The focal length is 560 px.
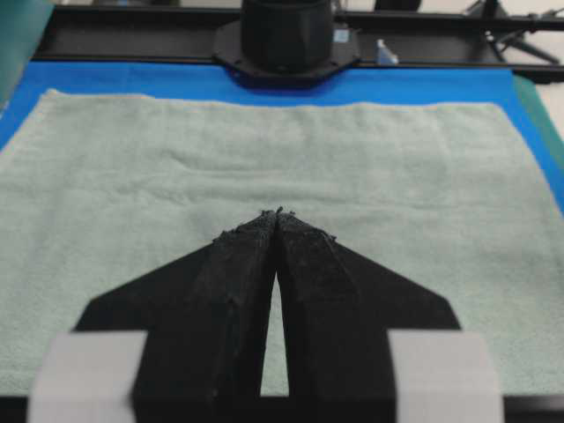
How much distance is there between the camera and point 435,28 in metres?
0.837

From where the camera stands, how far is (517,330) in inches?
3.53

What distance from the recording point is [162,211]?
529mm

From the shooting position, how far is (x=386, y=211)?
0.534 meters

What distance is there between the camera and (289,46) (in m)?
0.689

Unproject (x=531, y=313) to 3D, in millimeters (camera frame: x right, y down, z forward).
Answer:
(42, 17, 91)

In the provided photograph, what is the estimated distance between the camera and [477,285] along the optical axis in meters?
0.104

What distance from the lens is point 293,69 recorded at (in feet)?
2.299

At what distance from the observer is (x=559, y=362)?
88 millimetres

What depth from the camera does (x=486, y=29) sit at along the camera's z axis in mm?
832
